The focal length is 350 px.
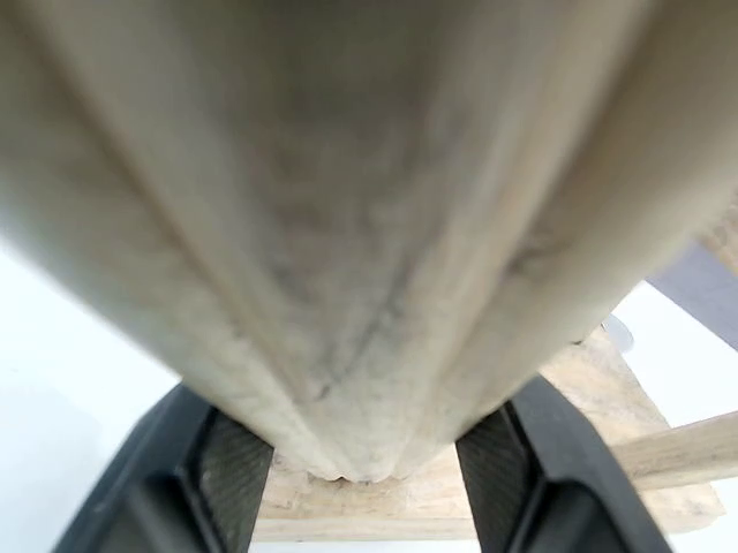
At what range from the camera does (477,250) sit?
4.6 cm

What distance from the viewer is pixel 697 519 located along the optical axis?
0.16 meters

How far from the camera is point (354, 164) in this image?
38 millimetres

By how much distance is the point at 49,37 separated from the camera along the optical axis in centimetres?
3.2

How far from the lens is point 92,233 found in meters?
0.04

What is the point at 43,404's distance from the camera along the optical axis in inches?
5.48

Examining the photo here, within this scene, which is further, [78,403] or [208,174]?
[78,403]

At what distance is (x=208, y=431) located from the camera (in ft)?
0.20

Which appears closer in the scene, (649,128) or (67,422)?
(649,128)

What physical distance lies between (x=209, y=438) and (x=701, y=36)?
82mm

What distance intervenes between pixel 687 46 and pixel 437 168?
2.5 cm

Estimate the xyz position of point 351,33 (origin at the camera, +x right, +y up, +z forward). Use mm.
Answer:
(-2, 23, 31)

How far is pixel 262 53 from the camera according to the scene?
0.106 ft

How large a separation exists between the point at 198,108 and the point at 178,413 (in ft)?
0.17

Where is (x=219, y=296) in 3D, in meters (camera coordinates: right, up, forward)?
(-0.022, 0.000, 0.051)

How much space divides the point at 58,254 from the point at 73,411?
13.6cm
